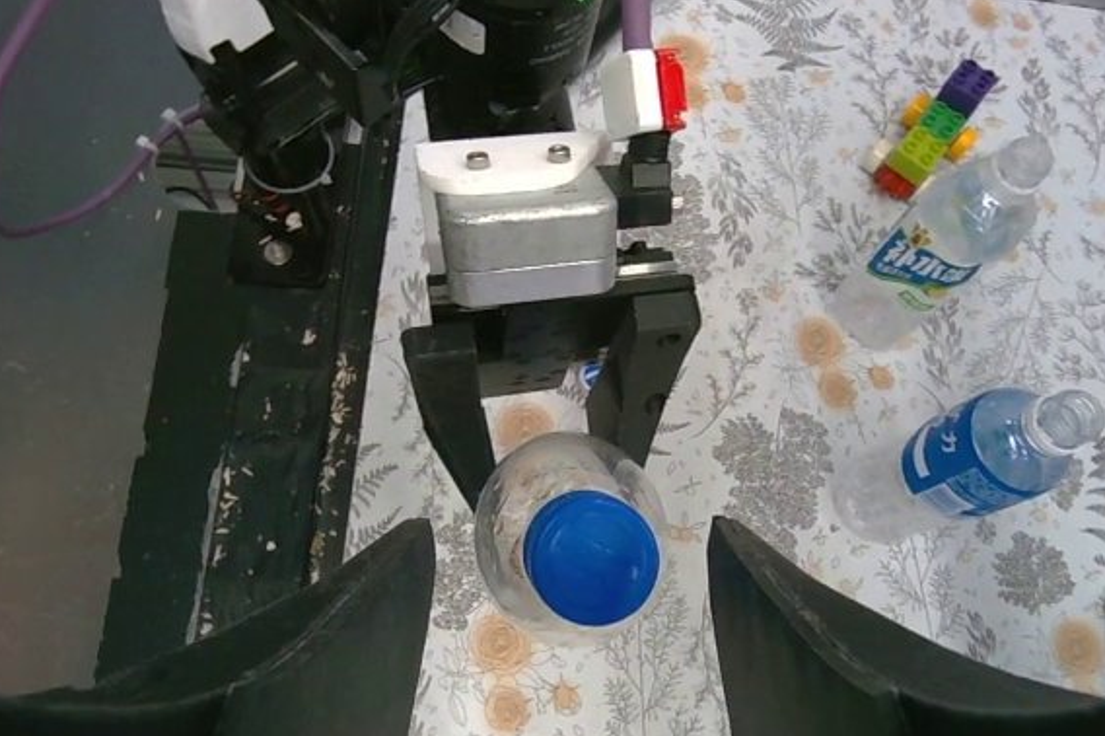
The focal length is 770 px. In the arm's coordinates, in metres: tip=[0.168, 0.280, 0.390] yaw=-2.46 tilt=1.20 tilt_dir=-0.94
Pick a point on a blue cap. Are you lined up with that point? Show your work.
Blue cap: pixel (588, 550)
Where the gripper would land if lowered vertically: (558, 556)
Offset right in the picture: about 0.006 m
Offset up in the picture: about 0.001 m
Picture right, in the arm's axes = (cos(yaw), sin(yaw)) = (cos(-2.46), sin(-2.46)) = (-0.777, -0.630)
Picture up, in the arm's axes = (-sin(yaw), cos(yaw)) = (0.630, -0.777)
Move = offset right * picture right + offset up * picture up = 0.006 * (-0.777, -0.630) + 0.001 * (0.630, -0.777) = (-0.004, -0.005) m
Target = tip + move = (0.168, 0.280) + (-0.004, -0.005) = (0.164, 0.275) m
Distance to move = sqrt((-0.004)^2 + (-0.005)^2) = 0.006 m
Lined up (within 0.02 m)? 0.006 < 0.02, so yes
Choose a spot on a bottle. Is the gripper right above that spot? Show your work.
Bottle: pixel (973, 215)
Where the gripper would land if lowered vertically: (558, 556)
Offset right in the picture: about 0.260 m
Offset up in the picture: about 0.238 m
Picture right, in the arm's axes = (cos(yaw), sin(yaw)) = (cos(-2.46), sin(-2.46)) = (-0.777, -0.630)
Picture up, in the arm's axes = (-sin(yaw), cos(yaw)) = (0.630, -0.777)
Move = offset right * picture right + offset up * picture up = 0.260 * (-0.777, -0.630) + 0.238 * (0.630, -0.777) = (-0.052, -0.349) m
Target = tip + move = (0.168, 0.280) + (-0.052, -0.349) = (0.116, -0.069) m
Distance to move = sqrt((-0.052)^2 + (-0.349)^2) = 0.353 m
Lined up (within 0.02 m)? 0.353 >= 0.02, so no
